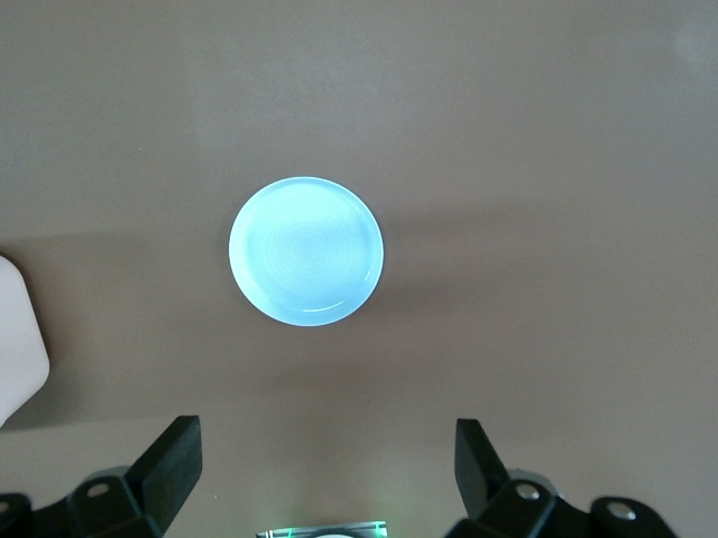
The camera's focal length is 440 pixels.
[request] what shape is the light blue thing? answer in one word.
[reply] round
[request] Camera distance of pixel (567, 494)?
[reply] About 64.7cm
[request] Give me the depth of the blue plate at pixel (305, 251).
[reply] About 53.4cm
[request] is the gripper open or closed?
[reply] the gripper is open.
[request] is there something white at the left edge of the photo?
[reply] yes, part of a white object shows at the left edge.
